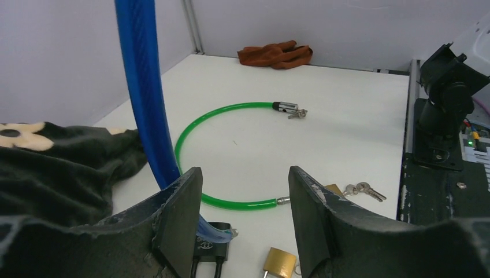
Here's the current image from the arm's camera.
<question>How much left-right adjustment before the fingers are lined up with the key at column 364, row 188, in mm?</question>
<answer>189 mm right.</answer>
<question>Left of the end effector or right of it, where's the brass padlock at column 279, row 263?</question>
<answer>Right, that's it.</answer>
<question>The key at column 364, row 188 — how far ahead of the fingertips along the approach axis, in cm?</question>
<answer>11.2 cm.</answer>
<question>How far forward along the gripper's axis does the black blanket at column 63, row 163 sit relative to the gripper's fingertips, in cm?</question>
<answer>11.5 cm from the fingertips.</answer>
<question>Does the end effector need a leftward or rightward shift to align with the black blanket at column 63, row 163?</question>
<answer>I'd say left.</answer>
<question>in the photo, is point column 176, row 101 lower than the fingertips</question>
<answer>No.</answer>
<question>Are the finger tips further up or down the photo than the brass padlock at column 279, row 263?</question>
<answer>The finger tips are further up in the photo.</answer>
